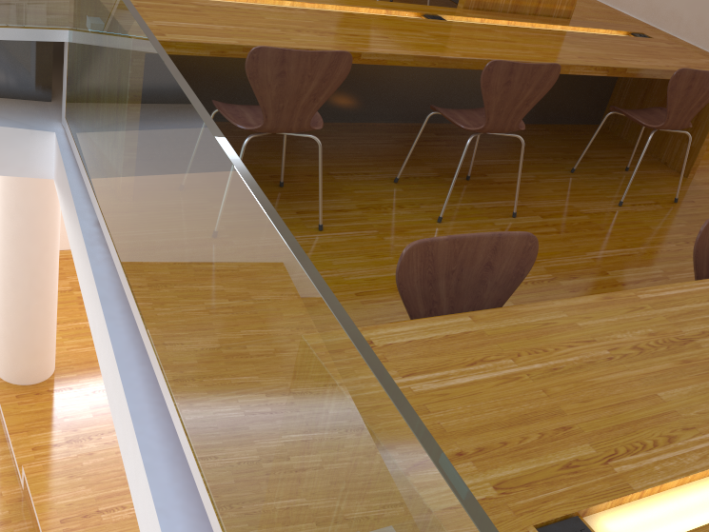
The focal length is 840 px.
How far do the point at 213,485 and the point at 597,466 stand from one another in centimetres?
92

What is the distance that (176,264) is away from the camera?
7.01 ft

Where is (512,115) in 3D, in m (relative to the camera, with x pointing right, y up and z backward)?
(0.64, 0.61, -3.42)

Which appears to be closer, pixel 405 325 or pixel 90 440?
pixel 405 325

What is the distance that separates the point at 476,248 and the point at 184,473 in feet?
3.55

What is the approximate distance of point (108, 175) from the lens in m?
2.84

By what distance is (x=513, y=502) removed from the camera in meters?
1.28

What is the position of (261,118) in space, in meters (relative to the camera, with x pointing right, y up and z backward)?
(-0.34, 0.53, -3.07)

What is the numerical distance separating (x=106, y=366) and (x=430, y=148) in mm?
2082

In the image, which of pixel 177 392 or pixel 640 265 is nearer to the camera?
pixel 177 392

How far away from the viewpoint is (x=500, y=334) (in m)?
1.70

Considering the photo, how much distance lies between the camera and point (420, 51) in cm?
341

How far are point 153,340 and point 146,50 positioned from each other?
0.80 metres

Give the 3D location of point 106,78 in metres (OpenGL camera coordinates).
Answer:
(-0.82, 0.62, -2.81)

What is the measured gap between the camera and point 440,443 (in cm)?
137

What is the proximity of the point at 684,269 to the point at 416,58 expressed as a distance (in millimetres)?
1472

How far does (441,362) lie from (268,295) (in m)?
0.34

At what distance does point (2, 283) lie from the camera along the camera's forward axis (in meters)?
5.98

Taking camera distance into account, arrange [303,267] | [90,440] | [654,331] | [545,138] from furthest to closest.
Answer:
[90,440]
[545,138]
[654,331]
[303,267]

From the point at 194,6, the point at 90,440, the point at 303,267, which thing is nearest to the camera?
the point at 303,267

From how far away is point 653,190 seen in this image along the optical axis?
440cm

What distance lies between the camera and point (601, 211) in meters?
4.00

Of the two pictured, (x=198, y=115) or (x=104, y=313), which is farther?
(x=104, y=313)
